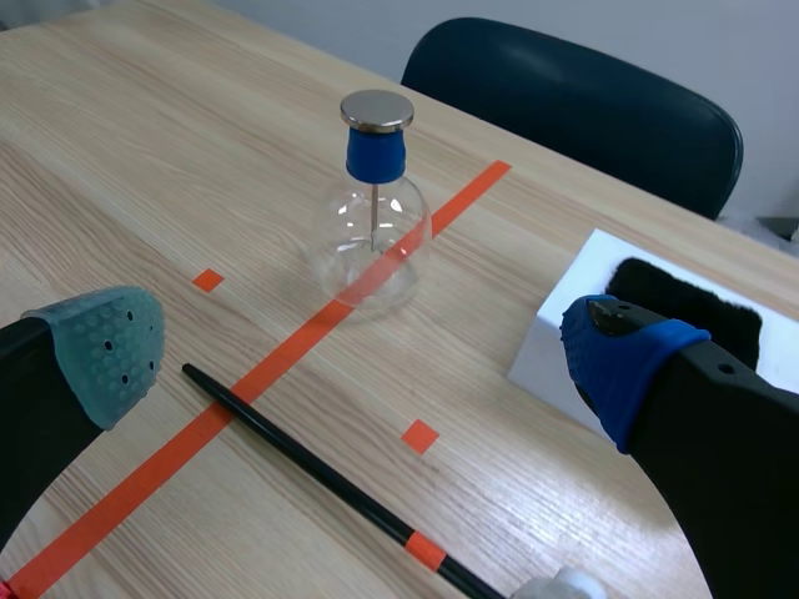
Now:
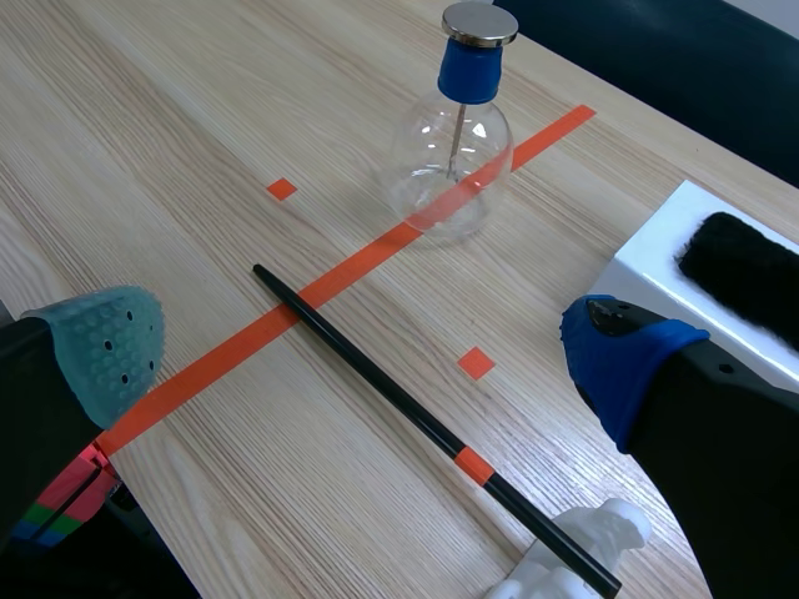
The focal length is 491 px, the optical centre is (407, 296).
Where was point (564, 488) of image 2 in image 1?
[522, 556]
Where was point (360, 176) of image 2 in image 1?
[287, 257]
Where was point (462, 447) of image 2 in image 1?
[411, 532]
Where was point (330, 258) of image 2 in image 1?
[262, 347]
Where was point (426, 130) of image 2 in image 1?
[342, 210]
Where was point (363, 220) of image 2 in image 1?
[294, 302]
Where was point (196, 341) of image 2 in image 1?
[125, 456]
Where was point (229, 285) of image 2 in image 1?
[157, 389]
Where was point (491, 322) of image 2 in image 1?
[431, 391]
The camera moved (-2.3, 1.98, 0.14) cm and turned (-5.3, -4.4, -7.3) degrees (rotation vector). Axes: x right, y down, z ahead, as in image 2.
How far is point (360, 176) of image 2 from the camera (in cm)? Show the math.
Same point in image 1: (287, 257)
Lens distortion: small
With the camera's turn undone = (287, 257) rotated by (5.3, 4.4, 7.3) degrees = (334, 199)
Disparity in x = 334 - 360 = -26 px
Pixels from centre = 334 - 407 = -73 px
Depth = (focal length * move right - pixels from centre * move ahead) / disparity = (491 * (-2.3) - (-73) * 0.14) / (-26) = (-1129.3 - (-10.22)) / (-26) = -1119.08 / (-26) = 43.0 cm
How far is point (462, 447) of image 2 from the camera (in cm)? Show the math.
Same point in image 1: (411, 532)
Lens distortion: small
With the camera's turn undone = (411, 532) rotated by (5.3, 4.4, 7.3) degrees = (422, 480)
Disparity in x = 422 - 462 = -40 px
Pixels from centre = 422 - 407 = 15 px
Depth = (focal length * move right - pixels from centre * move ahead) / disparity = (491 * (-2.3) - 15 * 0.14) / (-40) = (-1129.3 - 2.1) / (-40) = -1131.4 / (-40) = 28.3 cm
